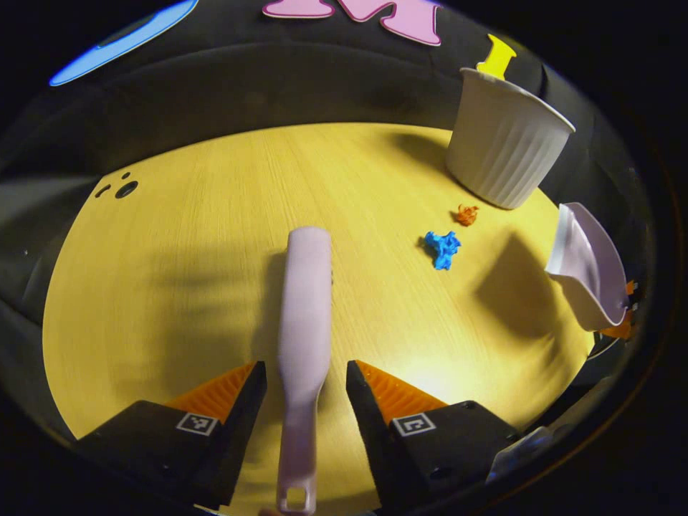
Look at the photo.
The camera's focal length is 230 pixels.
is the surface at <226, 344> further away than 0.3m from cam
No
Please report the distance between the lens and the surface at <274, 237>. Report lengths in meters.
Around 0.241m
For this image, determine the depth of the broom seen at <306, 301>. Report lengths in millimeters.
Around 142mm
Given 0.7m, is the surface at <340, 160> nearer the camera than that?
Yes
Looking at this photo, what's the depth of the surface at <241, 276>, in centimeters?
Around 20.8cm
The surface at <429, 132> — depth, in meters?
Around 0.483m
